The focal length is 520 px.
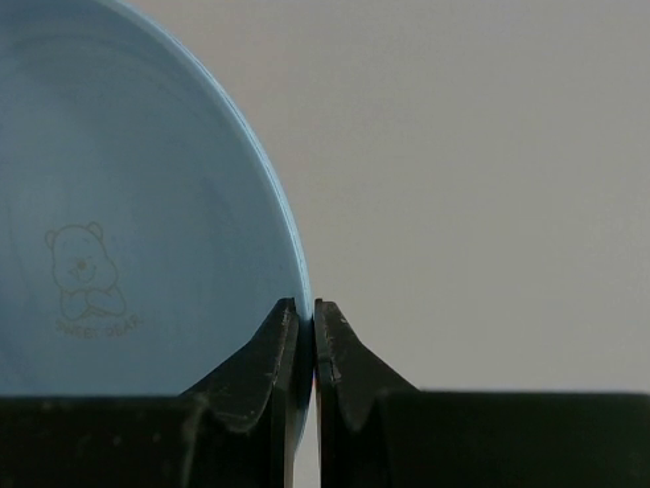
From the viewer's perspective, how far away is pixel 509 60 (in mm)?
286

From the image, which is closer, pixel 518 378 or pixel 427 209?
pixel 427 209

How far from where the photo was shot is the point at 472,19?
0.273 metres

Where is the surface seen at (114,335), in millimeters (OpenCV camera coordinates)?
(-75, 33, 184)

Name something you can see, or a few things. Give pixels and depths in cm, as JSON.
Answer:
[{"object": "light blue plate", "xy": [85, 196], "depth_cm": 16.9}]

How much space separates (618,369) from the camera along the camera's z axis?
0.445 m

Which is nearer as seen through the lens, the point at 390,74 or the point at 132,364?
the point at 132,364

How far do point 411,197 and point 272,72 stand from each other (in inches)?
4.79

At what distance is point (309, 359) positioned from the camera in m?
0.095

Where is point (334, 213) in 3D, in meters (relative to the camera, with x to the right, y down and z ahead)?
(0.007, -0.021, 0.359)

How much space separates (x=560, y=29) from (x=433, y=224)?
140 mm

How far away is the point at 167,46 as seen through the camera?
140 mm

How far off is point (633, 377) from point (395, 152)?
302 mm

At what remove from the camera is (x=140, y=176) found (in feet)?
0.531

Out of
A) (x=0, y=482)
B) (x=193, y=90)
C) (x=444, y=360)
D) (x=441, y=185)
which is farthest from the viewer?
(x=444, y=360)

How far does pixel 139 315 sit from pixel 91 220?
0.036m

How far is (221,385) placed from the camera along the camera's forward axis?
0.269 ft

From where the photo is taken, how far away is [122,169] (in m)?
0.162
